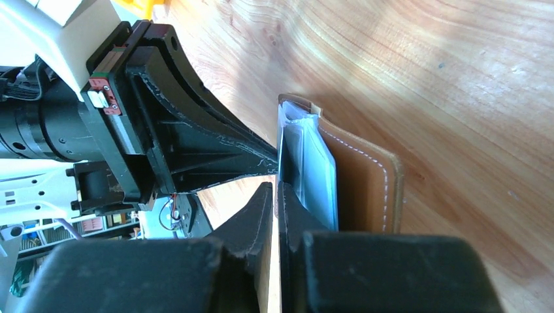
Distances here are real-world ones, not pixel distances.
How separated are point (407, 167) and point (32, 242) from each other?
213.88 inches

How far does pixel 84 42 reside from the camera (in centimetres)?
12.4

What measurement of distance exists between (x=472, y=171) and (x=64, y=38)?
6.84 inches

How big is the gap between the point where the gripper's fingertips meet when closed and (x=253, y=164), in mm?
53

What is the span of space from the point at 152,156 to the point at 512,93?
0.173m

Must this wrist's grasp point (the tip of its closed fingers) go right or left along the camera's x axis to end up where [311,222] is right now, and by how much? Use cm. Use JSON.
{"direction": "right", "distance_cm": 1.8}

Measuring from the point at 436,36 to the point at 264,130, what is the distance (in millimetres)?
147

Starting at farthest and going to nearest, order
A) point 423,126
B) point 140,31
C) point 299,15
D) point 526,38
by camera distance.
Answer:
1. point 299,15
2. point 140,31
3. point 423,126
4. point 526,38

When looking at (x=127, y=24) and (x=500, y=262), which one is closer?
(x=500, y=262)

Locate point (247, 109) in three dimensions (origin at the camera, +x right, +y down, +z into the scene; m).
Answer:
(-0.025, -0.042, 0.259)

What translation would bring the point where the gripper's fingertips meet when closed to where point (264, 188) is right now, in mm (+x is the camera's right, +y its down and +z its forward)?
(2, -3, -21)

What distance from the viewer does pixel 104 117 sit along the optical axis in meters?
0.132

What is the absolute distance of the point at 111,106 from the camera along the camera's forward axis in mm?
127

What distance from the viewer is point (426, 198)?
13.0 centimetres

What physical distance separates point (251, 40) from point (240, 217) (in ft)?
0.609

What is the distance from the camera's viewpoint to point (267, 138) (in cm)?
23.8

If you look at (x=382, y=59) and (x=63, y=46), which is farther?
(x=382, y=59)

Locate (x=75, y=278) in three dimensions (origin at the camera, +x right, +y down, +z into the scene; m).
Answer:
(-0.022, 0.014, 0.031)

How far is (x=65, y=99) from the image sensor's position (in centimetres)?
15.0

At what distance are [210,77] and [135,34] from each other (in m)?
0.176

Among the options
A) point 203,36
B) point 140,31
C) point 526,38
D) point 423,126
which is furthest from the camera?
point 203,36

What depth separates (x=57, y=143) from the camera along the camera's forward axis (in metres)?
0.155

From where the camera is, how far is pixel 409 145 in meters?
0.134

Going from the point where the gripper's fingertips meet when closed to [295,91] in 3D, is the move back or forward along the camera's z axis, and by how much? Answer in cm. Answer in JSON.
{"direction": "forward", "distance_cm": 4.9}

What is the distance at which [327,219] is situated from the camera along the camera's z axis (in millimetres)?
106

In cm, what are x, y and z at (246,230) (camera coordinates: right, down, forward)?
(-0.8, 2.2, 8.1)

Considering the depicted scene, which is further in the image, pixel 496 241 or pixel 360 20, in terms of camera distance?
pixel 360 20
